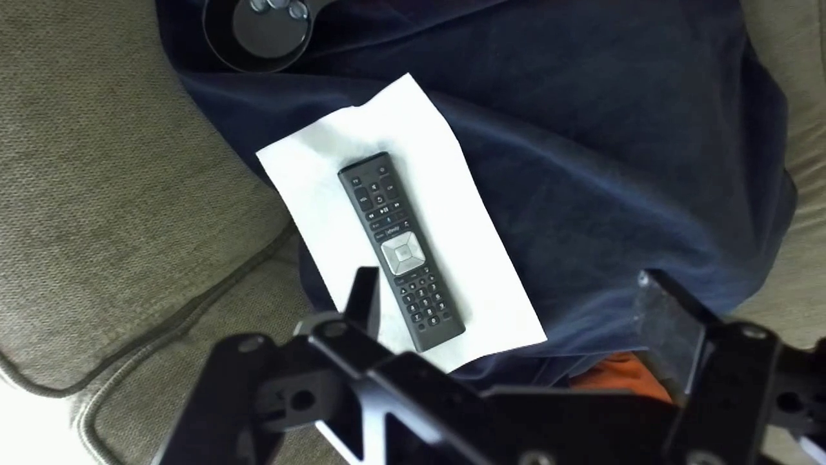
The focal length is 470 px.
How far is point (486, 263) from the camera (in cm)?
44.7
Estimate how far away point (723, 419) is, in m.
0.08
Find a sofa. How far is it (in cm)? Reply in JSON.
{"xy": [129, 129], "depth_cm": 38.3}
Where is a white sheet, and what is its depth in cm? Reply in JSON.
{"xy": [477, 258], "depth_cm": 44.8}
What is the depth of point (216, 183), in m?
0.46
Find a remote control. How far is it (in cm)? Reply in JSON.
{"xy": [400, 252], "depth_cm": 44.2}
